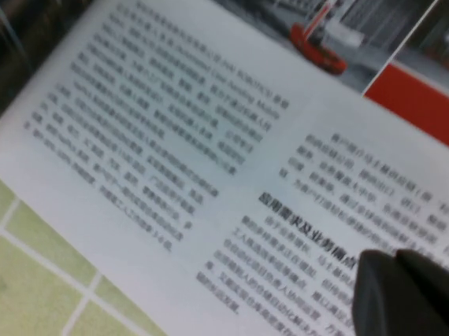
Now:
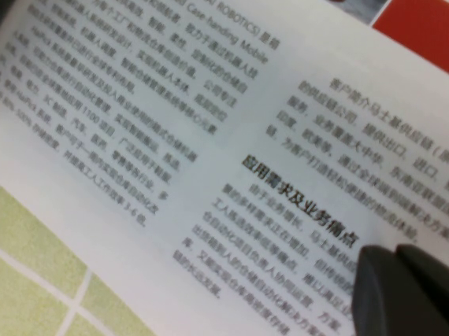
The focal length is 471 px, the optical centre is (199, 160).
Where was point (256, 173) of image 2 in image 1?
[270, 207]
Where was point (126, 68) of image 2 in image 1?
[158, 118]
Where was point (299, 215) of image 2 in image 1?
[308, 242]
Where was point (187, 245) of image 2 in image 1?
[209, 268]
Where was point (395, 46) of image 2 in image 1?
[382, 110]
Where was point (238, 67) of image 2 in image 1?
[254, 121]
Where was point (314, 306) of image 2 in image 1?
[321, 319]
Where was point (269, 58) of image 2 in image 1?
[280, 115]
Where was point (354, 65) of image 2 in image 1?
[350, 123]
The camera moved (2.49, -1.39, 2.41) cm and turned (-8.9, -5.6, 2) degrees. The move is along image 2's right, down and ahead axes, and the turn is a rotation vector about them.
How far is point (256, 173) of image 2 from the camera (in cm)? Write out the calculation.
In image 1: (270, 207)
Lens distortion: small
Corrected for the turn = (270, 207) rotated by (8.9, 5.6, -2) degrees = (318, 130)
Disparity in x = 318 - 256 = 62 px
Pixels from centre = 318 - 199 = 119 px
Depth = (focal length * move right - pixels from centre * move ahead) / disparity = (471 * 2.49 - 119 * 2.41) / 62 = (1172.79 - 286.79) / 62 = 886 / 62 = 14.3 cm
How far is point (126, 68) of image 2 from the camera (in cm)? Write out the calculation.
In image 1: (158, 118)
Lens distortion: small
Corrected for the turn = (158, 118) rotated by (8.9, 5.6, -2) degrees = (201, 44)
Disparity in x = 201 - 126 = 75 px
Pixels from centre = 201 - 199 = 2 px
Depth = (focal length * move right - pixels from centre * move ahead) / disparity = (471 * 2.49 - 2 * 2.41) / 75 = (1172.79 - 4.82) / 75 = 1167.97 / 75 = 15.6 cm
